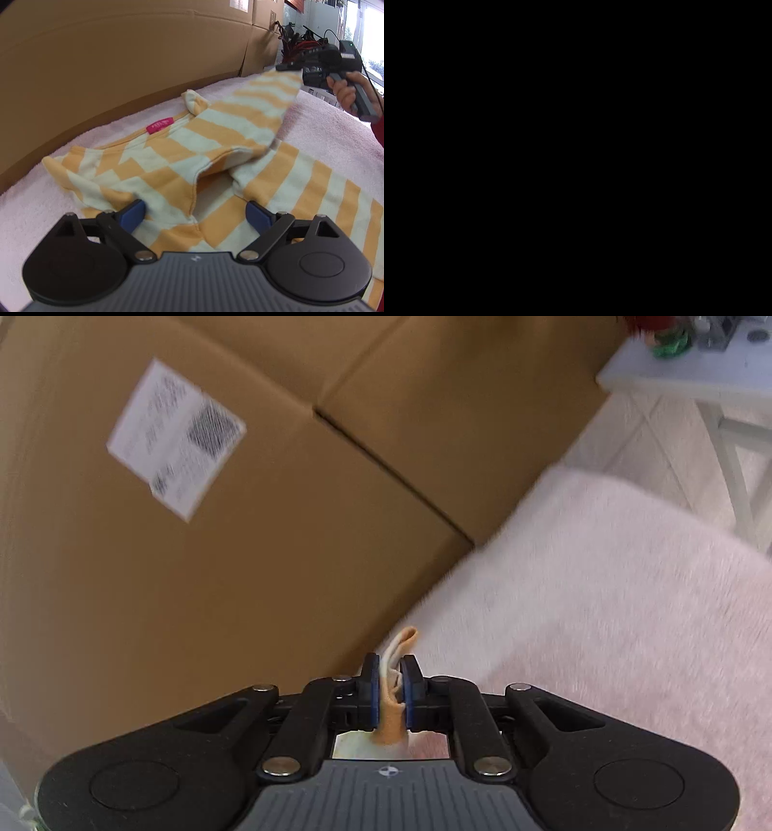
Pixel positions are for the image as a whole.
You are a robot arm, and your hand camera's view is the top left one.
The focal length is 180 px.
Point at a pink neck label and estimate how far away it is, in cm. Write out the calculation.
Position in the image: (159, 125)
Edges: (146, 131), (173, 118)
Size in pixels = sqrt((173 - 146)^2 + (131 - 118)^2) = 30 px
True size ≈ 4.2 cm
Distance = focal length * true size / size in pixels = 180 * 4.2 / 30 = 25.2 cm
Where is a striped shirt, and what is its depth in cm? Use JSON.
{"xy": [168, 168], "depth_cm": 14.3}
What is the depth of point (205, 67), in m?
0.345
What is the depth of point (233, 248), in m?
0.122
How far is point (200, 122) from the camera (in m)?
0.229
